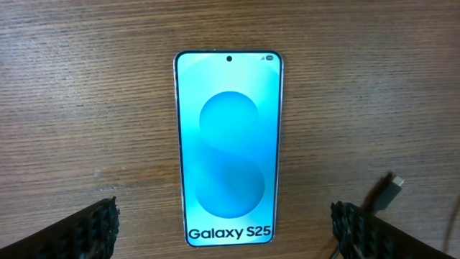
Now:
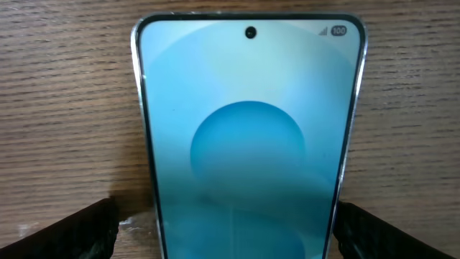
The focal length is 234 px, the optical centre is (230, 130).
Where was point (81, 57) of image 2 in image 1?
[144, 70]
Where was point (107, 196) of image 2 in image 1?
[149, 149]
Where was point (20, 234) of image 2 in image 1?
[95, 175]
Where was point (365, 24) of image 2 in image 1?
[283, 54]
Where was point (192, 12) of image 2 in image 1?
[202, 49]
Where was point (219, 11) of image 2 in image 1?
[214, 49]
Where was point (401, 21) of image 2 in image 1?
[302, 53]
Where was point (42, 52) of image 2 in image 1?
[124, 67]
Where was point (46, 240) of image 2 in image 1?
on the gripper
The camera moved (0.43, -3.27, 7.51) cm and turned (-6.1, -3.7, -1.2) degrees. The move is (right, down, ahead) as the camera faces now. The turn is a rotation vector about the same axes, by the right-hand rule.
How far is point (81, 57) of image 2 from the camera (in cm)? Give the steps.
Same point in image 1: (144, 70)
Lens distortion: small
With the camera's turn undone = (144, 70) rotated by (6.1, 3.7, 1.2) degrees = (160, 43)
Parallax in x = 160 - 81 = 79 px
Pixels from centre = 160 - 230 = -70 px
Depth = (focal length * move right - pixels from centre * move ahead) / parallax = (234 * 0.43 - (-70) * 7.51) / 79 = (100.62 - (-525.7)) / 79 = 626.32 / 79 = 7.9 cm
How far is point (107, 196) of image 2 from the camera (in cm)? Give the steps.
Same point in image 1: (149, 149)
Lens distortion: small
With the camera's turn undone = (149, 149) rotated by (6.1, 3.7, 1.2) degrees = (166, 122)
Parallax in y = 122 - 196 = -74 px
Pixels from centre = 122 - 130 = -8 px
Depth = (focal length * move down - pixels from centre * move ahead) / parallax = (234 * (-3.27) - (-8) * 7.51) / (-74) = (-765.18 - (-60.08)) / (-74) = -705.1 / (-74) = 9.5 cm
